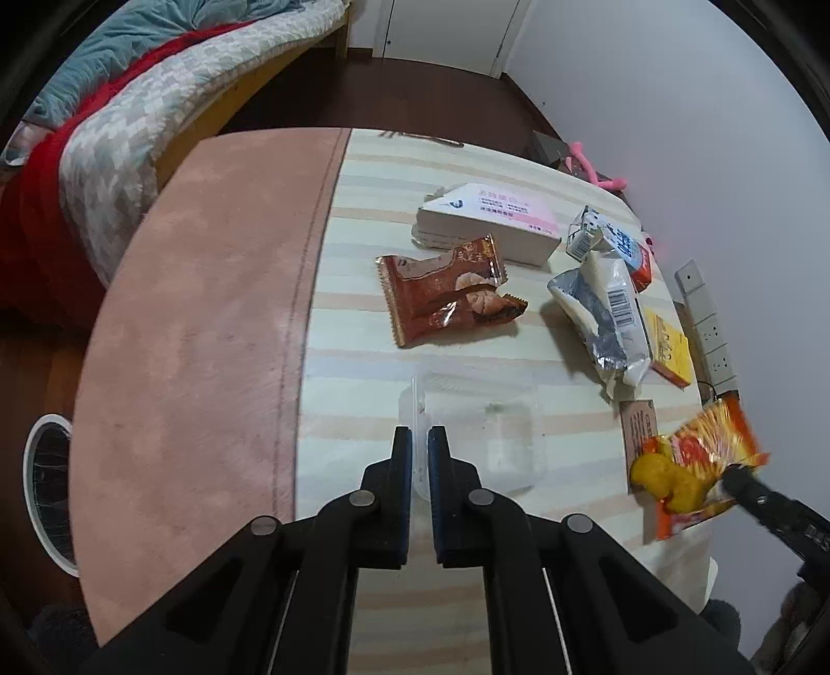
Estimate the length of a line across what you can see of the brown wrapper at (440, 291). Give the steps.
Actual span ≈ 8.1 cm
Opposite edges: (387, 304), (507, 275)
Span in pixels = √((507 - 387)² + (304 - 275)²) = 123 px
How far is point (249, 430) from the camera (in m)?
0.16
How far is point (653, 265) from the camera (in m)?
0.30
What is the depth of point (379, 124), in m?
1.05
